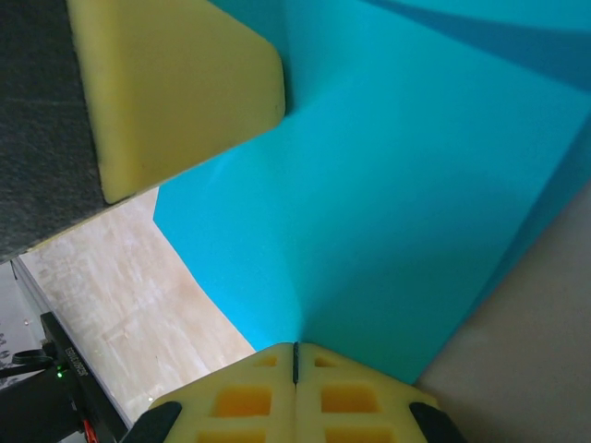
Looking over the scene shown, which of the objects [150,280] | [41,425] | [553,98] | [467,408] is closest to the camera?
[553,98]

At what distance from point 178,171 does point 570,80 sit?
53 mm

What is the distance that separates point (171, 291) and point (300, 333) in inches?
2.88

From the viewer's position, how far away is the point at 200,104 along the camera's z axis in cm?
5.7

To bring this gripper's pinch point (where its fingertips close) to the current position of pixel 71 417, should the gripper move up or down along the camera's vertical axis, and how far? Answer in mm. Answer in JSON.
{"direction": "down", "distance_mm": 131}

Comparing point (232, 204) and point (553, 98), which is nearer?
point (553, 98)

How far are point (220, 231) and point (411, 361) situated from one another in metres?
0.061

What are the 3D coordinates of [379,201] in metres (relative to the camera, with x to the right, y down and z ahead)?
(0.015, -0.004, 0.065)

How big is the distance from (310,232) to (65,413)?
1.123ft

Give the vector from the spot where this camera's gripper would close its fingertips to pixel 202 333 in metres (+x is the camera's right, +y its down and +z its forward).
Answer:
(-0.035, 0.005, 0.041)

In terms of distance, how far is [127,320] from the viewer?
196 millimetres

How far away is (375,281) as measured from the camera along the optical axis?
7.0cm

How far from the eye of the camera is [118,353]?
228 millimetres

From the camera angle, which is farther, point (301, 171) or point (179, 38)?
point (301, 171)

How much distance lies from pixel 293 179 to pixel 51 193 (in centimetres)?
4.5

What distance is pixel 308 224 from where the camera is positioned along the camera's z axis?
79 millimetres

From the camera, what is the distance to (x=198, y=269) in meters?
0.122

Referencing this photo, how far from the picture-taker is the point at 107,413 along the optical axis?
0.936 ft

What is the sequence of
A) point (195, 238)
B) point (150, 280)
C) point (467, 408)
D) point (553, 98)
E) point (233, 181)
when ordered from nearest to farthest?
point (553, 98) → point (467, 408) → point (233, 181) → point (195, 238) → point (150, 280)

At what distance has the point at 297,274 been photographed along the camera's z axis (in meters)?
0.085

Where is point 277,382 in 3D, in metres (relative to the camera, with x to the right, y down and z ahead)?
(-0.004, 0.030, 0.070)

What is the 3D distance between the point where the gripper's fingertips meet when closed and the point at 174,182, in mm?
68

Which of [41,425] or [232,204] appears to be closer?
[232,204]

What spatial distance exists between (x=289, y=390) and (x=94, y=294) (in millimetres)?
209

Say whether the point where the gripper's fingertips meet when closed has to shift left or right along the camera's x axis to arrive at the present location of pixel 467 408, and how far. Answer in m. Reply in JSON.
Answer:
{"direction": "right", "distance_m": 0.030}

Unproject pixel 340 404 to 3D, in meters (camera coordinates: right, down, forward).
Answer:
(0.009, 0.036, 0.072)

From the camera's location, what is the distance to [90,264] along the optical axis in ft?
0.721
